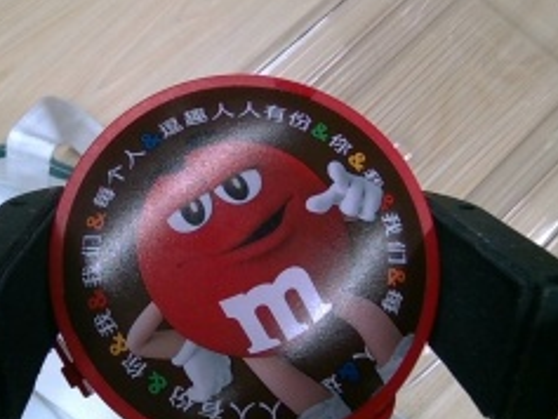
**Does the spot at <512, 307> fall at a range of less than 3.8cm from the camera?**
no

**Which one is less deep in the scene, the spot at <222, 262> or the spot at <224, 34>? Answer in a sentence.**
Of the spot at <222, 262> and the spot at <224, 34>, the camera is closer to the spot at <222, 262>.

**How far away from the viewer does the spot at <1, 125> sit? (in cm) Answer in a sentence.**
The spot at <1, 125> has a depth from the camera of 32.3cm.

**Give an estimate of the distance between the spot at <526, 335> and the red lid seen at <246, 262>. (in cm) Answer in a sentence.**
distance from the spot at <526, 335> to the red lid seen at <246, 262> is roughly 4.0cm

